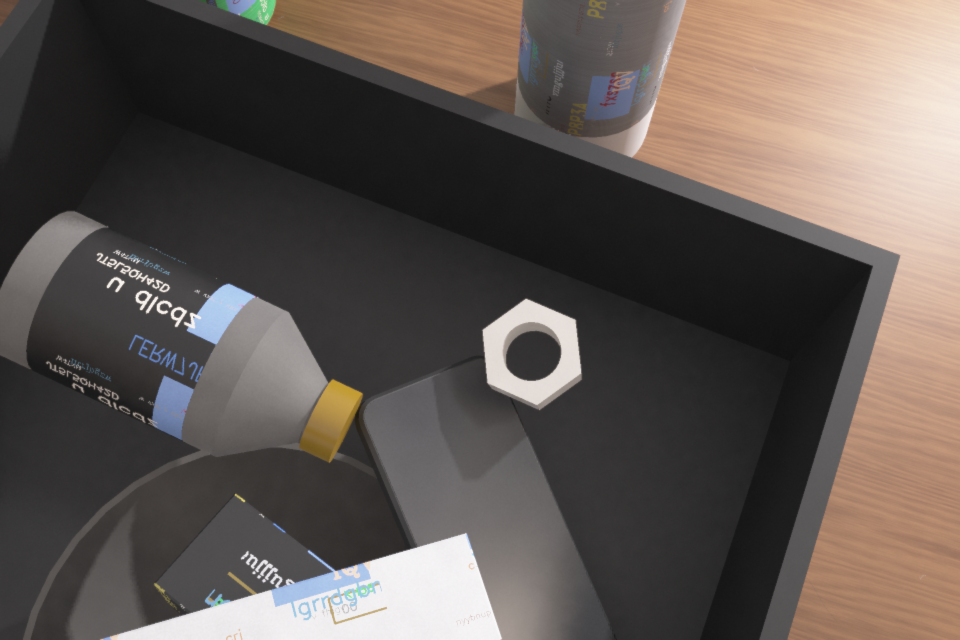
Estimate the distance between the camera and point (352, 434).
515 millimetres
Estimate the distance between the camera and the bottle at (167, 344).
377 millimetres
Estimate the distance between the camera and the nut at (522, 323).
427 millimetres
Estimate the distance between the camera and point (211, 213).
560 millimetres
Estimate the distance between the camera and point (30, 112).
490 millimetres
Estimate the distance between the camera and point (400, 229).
557 millimetres
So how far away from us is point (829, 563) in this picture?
497 millimetres
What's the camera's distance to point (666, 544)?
496 millimetres
